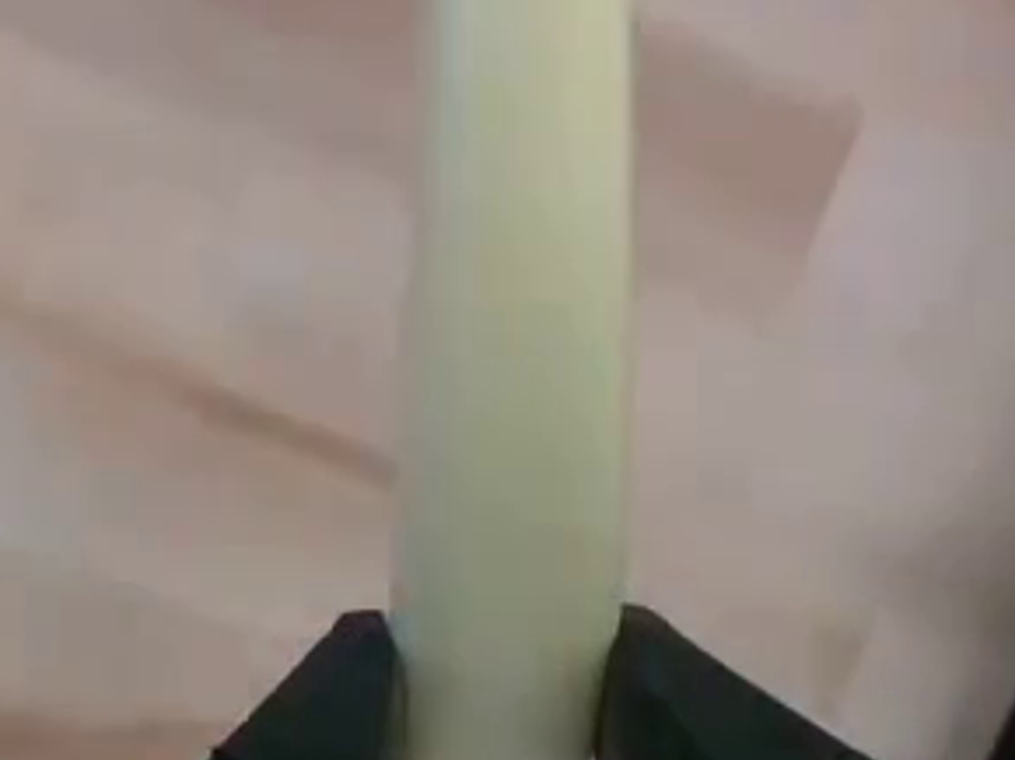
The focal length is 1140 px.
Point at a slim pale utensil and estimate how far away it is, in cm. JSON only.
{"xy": [523, 313], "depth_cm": 9.4}
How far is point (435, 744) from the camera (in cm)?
9.9
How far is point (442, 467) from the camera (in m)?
0.097
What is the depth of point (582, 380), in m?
0.094
